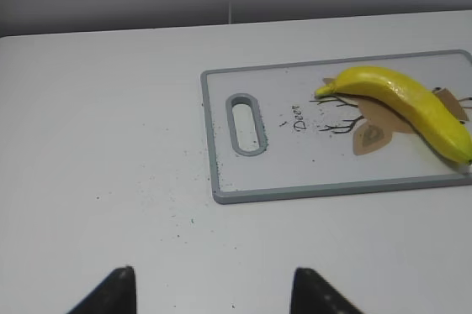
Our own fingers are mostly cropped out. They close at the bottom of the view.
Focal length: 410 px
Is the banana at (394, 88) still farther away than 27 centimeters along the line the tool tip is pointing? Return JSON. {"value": true}
